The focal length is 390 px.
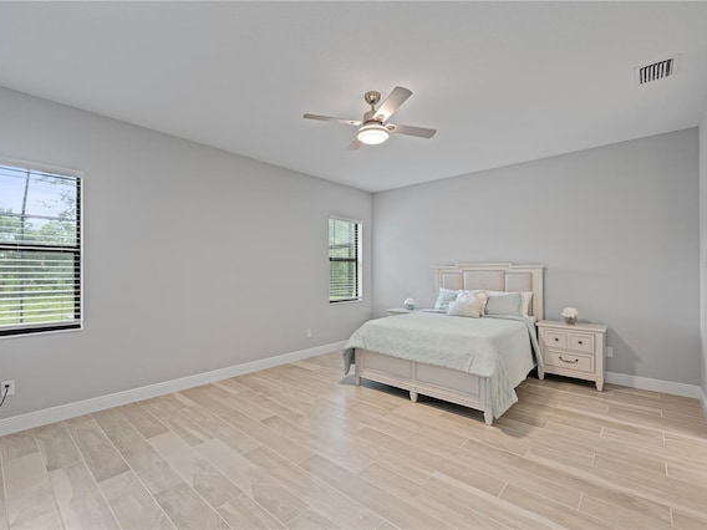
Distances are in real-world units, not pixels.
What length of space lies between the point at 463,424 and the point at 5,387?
3.67m

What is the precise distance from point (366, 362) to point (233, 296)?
1.74 metres

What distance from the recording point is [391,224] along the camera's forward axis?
6.39 meters

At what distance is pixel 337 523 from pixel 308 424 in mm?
1158

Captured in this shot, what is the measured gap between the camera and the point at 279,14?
2.26 metres

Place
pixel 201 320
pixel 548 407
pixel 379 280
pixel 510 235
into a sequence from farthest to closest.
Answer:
pixel 379 280, pixel 510 235, pixel 201 320, pixel 548 407

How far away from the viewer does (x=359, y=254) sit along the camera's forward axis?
21.2 ft

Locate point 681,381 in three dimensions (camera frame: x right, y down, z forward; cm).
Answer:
(327, 116, 390)

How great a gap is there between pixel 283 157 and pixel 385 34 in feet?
8.15

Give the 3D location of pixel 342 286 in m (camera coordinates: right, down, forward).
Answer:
(-0.17, 0.35, 6.17)

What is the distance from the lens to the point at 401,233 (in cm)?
625

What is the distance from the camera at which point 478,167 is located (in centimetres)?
515

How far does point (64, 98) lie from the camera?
321 centimetres

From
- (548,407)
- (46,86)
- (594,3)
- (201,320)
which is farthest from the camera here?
(201,320)

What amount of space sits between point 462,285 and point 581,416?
2327 millimetres

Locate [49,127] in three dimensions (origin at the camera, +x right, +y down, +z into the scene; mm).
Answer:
(-2569, -1161, 3247)

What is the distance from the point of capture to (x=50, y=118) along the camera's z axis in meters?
3.25

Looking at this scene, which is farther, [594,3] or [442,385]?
[442,385]

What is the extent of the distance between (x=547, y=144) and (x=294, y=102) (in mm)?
2835

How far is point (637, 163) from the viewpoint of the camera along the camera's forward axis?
4.15 m

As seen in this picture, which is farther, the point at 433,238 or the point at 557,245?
the point at 433,238

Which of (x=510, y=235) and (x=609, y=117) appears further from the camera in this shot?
(x=510, y=235)

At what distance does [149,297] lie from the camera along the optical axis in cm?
384
